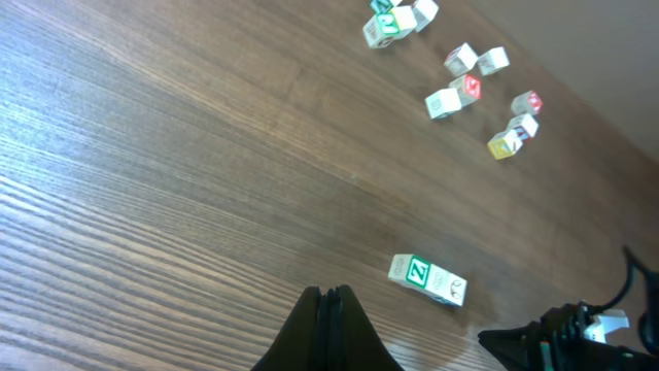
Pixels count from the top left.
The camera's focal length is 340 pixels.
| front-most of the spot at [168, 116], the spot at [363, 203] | the spot at [168, 116] |
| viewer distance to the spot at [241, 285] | 302 millimeters |
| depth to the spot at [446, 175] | 445 millimeters |
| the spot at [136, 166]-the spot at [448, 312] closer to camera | the spot at [136, 166] |
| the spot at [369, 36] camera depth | 422 millimeters |
